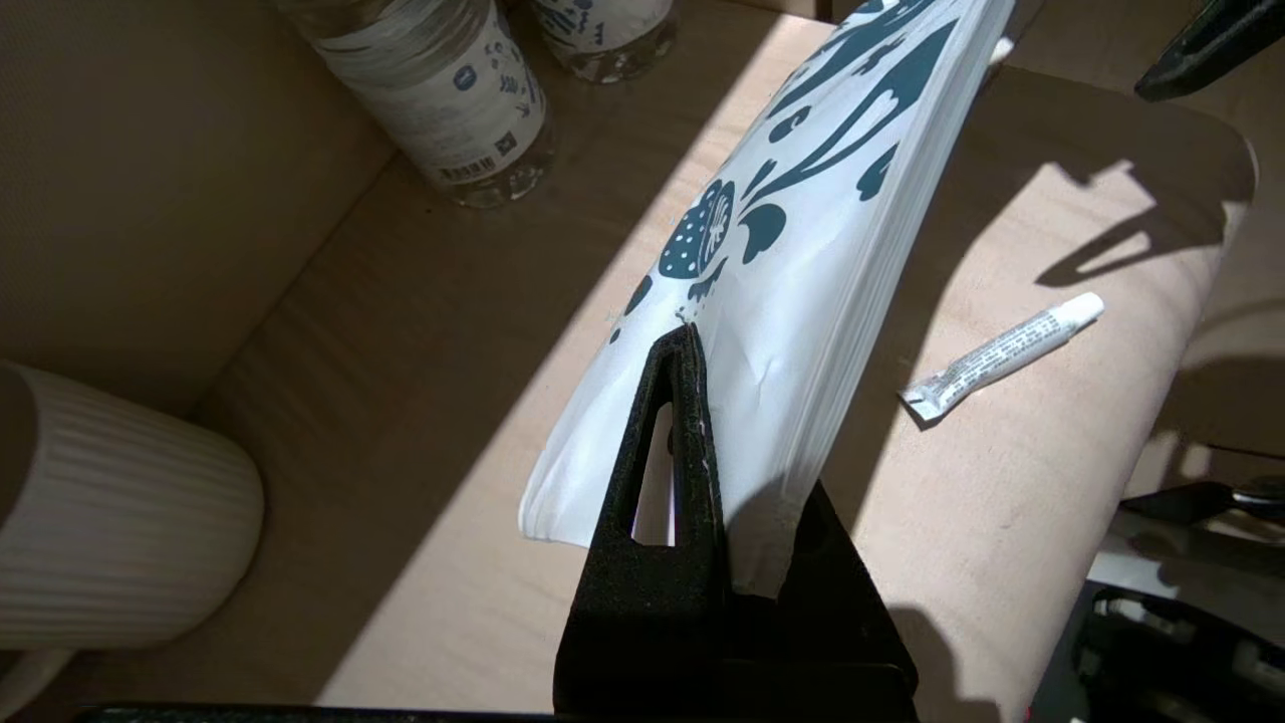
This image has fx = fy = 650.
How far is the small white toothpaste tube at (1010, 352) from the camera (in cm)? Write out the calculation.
Real size ≈ 7.5 cm
Opposite edges: (910, 409), (1102, 300)
Apparent size = √((1102 − 910)² + (409 − 300)²) = 221 px
Depth = focal length × real size / apparent size = 650 × 7.5 / 221 = 22.1 cm
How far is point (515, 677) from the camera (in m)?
0.230
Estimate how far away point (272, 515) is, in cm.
28.1
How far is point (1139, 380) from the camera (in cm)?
22.4
